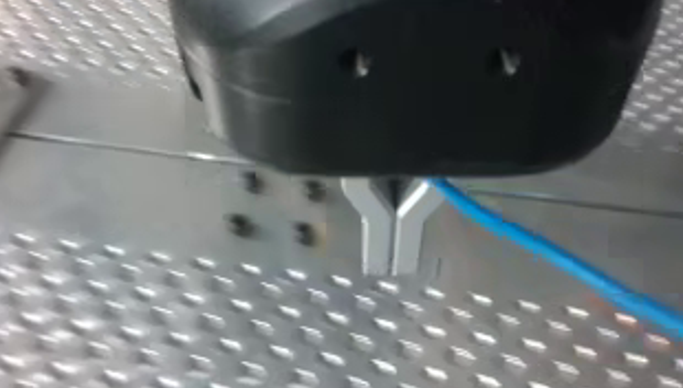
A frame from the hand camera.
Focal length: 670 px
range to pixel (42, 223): 305 millimetres
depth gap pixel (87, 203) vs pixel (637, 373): 54 millimetres
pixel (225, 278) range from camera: 286 millimetres
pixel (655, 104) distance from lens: 398 millimetres
